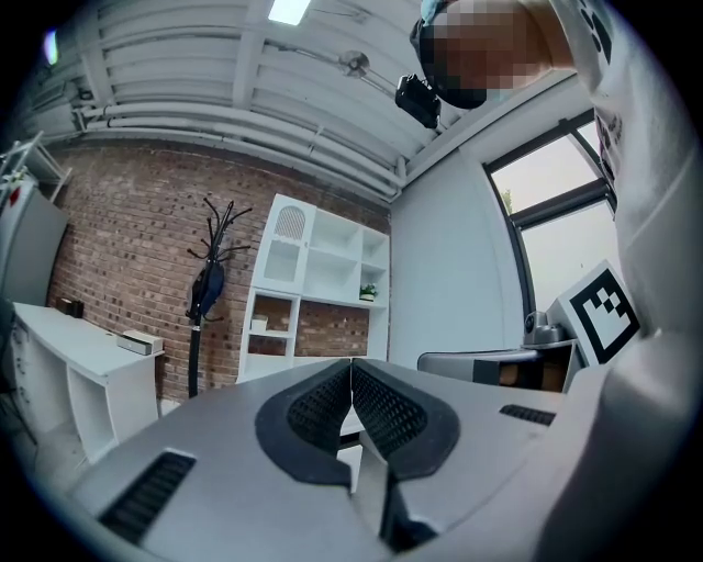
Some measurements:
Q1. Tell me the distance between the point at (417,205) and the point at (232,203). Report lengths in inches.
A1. About 66.8 inches.

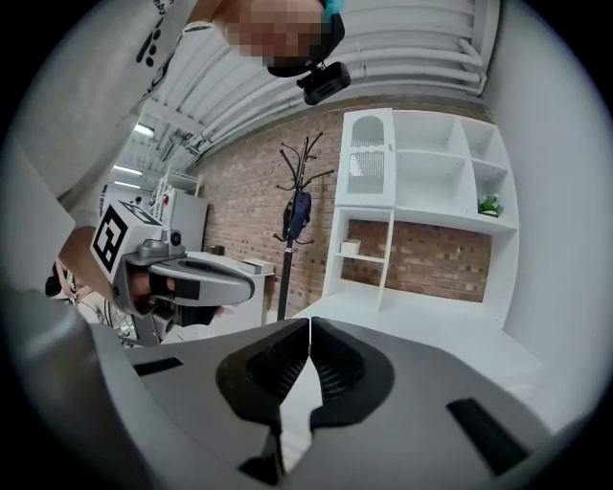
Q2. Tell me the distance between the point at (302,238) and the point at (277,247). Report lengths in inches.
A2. About 10.1 inches.

